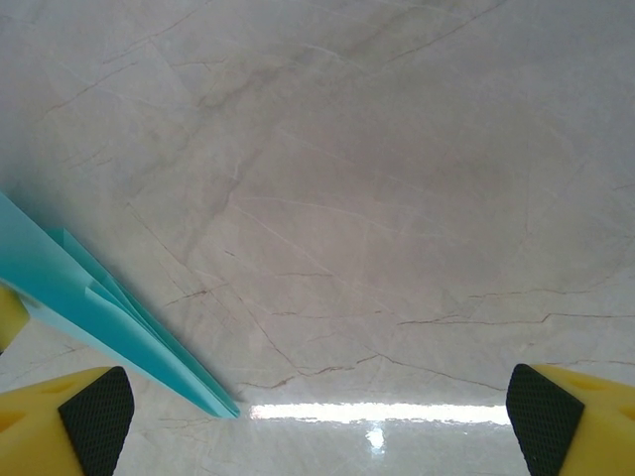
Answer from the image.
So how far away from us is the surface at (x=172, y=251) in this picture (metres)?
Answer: 0.183
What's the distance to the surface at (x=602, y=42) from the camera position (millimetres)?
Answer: 118
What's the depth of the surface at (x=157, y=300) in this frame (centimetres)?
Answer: 18.9
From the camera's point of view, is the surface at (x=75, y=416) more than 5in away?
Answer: No.
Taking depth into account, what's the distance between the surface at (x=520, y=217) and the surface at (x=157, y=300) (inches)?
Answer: 6.4
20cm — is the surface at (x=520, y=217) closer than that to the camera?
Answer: Yes.
